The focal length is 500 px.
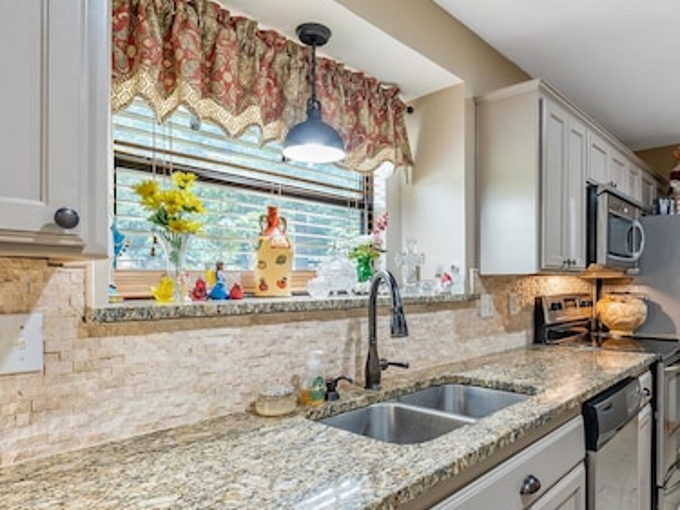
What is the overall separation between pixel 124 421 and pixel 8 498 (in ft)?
1.03

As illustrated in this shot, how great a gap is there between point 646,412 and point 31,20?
2.40 metres

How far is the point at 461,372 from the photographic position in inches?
74.0

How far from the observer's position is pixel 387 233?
240 cm

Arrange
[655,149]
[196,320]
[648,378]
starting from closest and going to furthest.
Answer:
[196,320]
[648,378]
[655,149]

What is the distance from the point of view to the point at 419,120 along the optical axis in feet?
7.95

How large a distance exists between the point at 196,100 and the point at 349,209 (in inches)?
34.0

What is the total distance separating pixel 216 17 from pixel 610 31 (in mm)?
1758

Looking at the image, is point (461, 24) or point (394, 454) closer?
point (394, 454)

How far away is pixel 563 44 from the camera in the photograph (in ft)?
7.92

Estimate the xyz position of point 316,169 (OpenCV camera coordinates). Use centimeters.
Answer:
(-9, -35, 215)

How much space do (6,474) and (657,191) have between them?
4.35 metres

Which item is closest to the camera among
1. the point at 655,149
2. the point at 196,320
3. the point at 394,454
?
the point at 394,454

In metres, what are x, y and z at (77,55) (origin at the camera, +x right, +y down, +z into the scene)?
(-0.41, -0.31, 0.86)

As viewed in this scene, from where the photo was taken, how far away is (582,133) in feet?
8.28

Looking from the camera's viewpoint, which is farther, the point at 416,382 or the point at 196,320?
the point at 416,382

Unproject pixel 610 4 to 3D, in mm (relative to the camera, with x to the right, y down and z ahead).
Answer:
(1137, -1040, 2056)

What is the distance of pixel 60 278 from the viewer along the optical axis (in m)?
1.15

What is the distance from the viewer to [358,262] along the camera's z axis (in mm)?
2015

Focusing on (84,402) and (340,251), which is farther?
(340,251)

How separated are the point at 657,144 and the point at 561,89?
1.64 meters

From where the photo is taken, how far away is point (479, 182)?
2.34m

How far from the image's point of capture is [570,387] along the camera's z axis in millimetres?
1574
